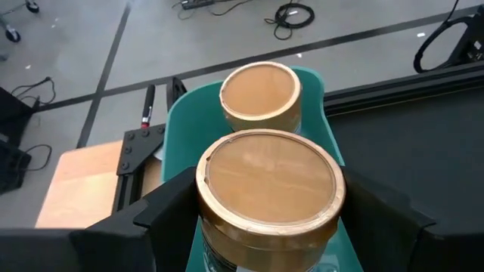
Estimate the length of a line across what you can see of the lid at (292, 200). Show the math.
True span ~ 5.0 cm
Opposite edges: (199, 200), (344, 200)
Apparent span = 344 - 199 = 145 px
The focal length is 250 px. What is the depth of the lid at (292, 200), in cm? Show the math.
Depth = focal length * true span / apparent span = 250 * 5.0 / 145 = 8.6 cm
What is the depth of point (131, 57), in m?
1.985
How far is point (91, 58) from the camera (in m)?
2.116
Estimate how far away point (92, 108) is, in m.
1.747
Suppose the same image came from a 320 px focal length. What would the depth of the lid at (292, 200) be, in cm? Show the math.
Depth = focal length * true span / apparent span = 320 * 5.0 / 145 = 11.0 cm
